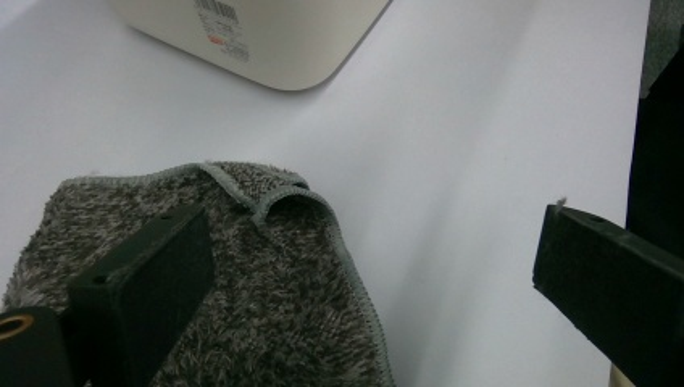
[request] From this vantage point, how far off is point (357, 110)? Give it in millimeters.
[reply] 213mm
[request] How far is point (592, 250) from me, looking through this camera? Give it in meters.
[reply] 0.077m
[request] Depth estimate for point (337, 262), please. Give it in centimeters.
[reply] 13.7cm
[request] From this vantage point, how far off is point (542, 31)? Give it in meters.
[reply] 0.240m
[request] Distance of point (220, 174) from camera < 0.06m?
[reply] no
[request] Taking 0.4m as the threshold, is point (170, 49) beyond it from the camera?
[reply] no
